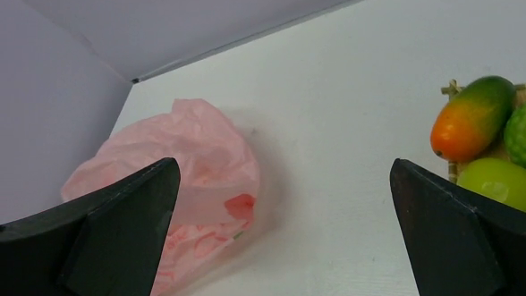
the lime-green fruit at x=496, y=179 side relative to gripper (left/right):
right
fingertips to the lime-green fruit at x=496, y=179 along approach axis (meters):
0.077
